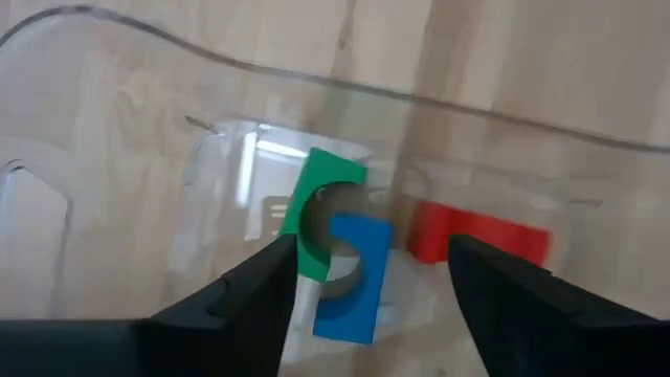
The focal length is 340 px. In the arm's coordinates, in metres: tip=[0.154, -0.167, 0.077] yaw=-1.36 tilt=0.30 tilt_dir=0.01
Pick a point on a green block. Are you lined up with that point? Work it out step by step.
Green block: pixel (329, 169)
Where the gripper would land: (352, 225)
Error right in the image ≈ -0.011 m
Error up in the image ≈ 0.027 m
Image right, in the arm's axes = (cos(yaw), sin(yaw)) = (cos(-1.36), sin(-1.36)) = (0.209, -0.978)
Image up, in the arm's axes = (-sin(yaw), cos(yaw)) = (0.978, 0.209)
Move = error right * image right + error up * image up = -0.011 * (0.209, -0.978) + 0.027 * (0.978, 0.209) = (0.024, 0.016) m
Goal = tip + move = (0.154, -0.167) + (0.024, 0.016) = (0.178, -0.151) m
Length of the move = sqrt(0.024^2 + 0.016^2) = 0.029 m
Lined up (within 0.02 m)? 0.029 >= 0.02, so no
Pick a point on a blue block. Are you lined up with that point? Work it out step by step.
Blue block: pixel (345, 319)
Where the gripper would land: (352, 225)
Error right in the image ≈ -0.002 m
Error up in the image ≈ -0.049 m
Image right, in the arm's axes = (cos(yaw), sin(yaw)) = (cos(-1.36), sin(-1.36)) = (0.209, -0.978)
Image up, in the arm's axes = (-sin(yaw), cos(yaw)) = (0.978, 0.209)
Move = error right * image right + error up * image up = -0.002 * (0.209, -0.978) + (-0.049) * (0.978, 0.209) = (-0.048, -0.008) m
Goal = tip + move = (0.154, -0.167) + (-0.048, -0.008) = (0.106, -0.175) m
Length of the move = sqrt((-0.048)^2 + (-0.008)^2) = 0.049 m
Lined up (within 0.02 m)? 0.049 >= 0.02, so no
